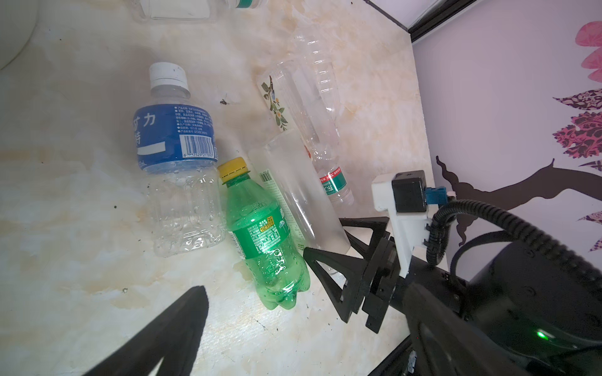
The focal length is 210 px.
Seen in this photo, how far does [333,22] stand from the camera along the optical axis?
16.46 inches

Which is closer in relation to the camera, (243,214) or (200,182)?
(200,182)

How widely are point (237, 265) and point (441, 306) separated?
0.736ft

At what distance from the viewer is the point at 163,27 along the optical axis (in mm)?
235

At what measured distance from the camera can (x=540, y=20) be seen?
18.43 inches

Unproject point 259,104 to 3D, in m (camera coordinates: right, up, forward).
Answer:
(-0.063, 0.099, 0.296)

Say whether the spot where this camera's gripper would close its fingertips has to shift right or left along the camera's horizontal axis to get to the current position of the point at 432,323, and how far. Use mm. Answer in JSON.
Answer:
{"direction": "right", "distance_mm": 46}

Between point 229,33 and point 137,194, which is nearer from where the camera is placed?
point 137,194

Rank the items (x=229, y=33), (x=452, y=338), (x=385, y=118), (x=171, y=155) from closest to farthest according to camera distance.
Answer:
1. (x=452, y=338)
2. (x=171, y=155)
3. (x=229, y=33)
4. (x=385, y=118)

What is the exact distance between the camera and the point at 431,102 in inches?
25.70

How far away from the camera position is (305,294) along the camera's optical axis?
300 millimetres

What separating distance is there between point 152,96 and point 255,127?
0.120 m

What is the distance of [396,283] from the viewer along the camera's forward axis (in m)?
0.212

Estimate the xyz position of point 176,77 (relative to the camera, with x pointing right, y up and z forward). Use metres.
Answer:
(-0.119, 0.088, 0.195)

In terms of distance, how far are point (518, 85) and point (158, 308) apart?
31.05 inches

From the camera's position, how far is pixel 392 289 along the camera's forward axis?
0.640ft

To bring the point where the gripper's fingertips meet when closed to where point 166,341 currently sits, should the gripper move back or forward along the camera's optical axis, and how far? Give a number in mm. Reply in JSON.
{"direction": "back", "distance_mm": 20}

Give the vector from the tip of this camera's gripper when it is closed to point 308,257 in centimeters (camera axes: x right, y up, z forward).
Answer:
(0.5, -3.6, 15.4)

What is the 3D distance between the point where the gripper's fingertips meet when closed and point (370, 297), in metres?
0.138

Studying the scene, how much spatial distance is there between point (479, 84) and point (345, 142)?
458 mm

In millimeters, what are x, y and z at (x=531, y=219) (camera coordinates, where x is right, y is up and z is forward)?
(538, -91, 496)

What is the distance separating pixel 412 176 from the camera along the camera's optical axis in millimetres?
187

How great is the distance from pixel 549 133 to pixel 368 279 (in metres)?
0.587

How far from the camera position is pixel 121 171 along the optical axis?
0.198 m

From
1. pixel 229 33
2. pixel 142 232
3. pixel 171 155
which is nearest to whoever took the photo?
pixel 171 155

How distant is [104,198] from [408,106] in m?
0.622
